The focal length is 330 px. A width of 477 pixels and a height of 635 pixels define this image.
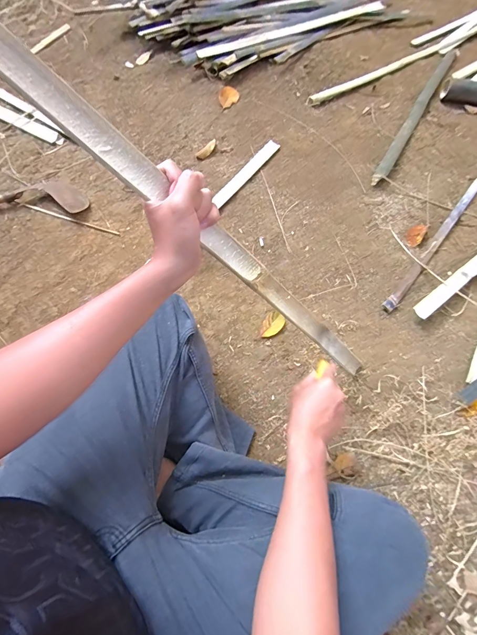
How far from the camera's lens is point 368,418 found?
709mm

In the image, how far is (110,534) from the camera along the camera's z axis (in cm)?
40.6

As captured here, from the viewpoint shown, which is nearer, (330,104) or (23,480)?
(23,480)

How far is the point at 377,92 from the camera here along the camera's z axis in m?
1.236

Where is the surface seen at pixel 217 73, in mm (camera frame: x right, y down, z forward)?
(-78, -900, 1201)

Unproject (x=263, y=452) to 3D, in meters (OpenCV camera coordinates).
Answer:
(0.053, 0.283, 0.681)

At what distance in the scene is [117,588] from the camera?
345 mm

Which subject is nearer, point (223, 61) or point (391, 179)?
point (391, 179)

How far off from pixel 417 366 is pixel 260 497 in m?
0.488

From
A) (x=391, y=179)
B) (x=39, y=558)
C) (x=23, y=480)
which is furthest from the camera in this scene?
(x=391, y=179)

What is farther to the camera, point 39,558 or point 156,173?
point 156,173

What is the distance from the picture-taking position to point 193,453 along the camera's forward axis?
551mm

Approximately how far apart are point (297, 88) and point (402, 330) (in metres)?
0.996

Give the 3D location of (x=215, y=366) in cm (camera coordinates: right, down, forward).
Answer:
(-5.3, 11.5, 76.2)

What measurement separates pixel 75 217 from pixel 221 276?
0.476m

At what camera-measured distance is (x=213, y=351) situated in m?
0.777

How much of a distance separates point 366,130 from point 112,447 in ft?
4.004

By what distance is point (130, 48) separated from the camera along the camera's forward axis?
129.8 cm

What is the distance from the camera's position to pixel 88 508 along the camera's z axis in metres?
0.419

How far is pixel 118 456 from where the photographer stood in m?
0.466

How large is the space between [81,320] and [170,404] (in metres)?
0.254

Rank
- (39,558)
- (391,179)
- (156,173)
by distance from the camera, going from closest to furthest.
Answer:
1. (39,558)
2. (156,173)
3. (391,179)

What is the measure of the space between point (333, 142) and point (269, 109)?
27.4cm
